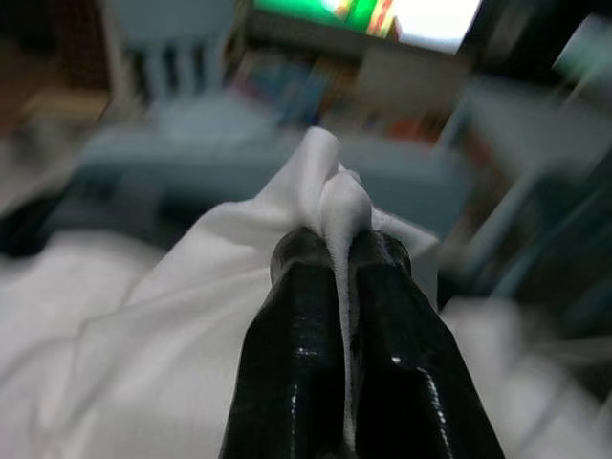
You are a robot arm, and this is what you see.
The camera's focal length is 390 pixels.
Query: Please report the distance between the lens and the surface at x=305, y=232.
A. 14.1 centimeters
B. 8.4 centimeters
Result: B
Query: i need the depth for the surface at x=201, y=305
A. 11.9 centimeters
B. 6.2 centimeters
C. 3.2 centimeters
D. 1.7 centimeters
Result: A
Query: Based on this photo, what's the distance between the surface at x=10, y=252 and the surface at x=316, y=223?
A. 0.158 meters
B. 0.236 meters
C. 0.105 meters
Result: B
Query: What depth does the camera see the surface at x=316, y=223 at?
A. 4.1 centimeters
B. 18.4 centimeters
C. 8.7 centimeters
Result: C
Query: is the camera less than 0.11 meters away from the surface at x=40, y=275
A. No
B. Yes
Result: A
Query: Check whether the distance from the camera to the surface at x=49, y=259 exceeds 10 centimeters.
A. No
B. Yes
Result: B
